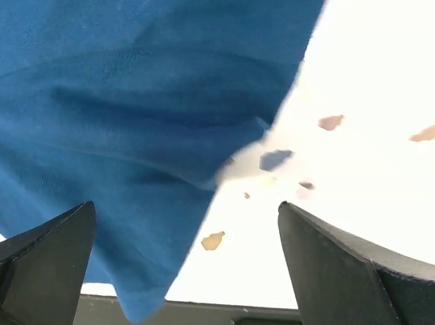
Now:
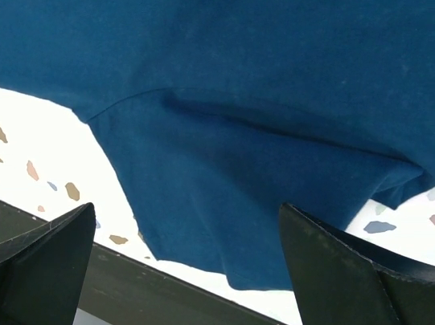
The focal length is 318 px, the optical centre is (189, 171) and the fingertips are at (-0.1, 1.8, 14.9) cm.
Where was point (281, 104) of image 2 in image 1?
[79, 55]
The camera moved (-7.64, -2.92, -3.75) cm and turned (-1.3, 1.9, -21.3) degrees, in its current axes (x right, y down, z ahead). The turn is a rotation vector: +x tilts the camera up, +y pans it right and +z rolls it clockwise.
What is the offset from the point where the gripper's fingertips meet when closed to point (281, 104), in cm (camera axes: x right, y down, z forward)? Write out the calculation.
In image 1: (79, 55)
Lens distortion: small
Without the rotation = (79, 55) rotated by (1.3, -1.9, 21.3) degrees = (118, 11)
Disparity in x = 118 - 281 = -163 px
Pixels from centre = 118 - 189 = -71 px
Depth = (focal length · move right - pixels from centre · move ahead) / disparity = (318 · (-7.64) - (-71) · (-3.75)) / (-163) = (-2429.52 - 266.25) / (-163) = -2695.77 / (-163) = 16.5 cm
Right of the camera = (x - centre x) · depth / focal length = (281 - 189) · 16.5 / 318 = 4.8 cm
Down from the camera = (y - centre y) · depth / focal length = (104 - 171) · 16.5 / 318 = -3.5 cm
Offset = (right, down, depth) - fingertips = (4.8, -3.5, 16.5) - (-0.1, 1.8, 14.9) = (4.9, -5.3, 1.6) cm
Between the fingers? no
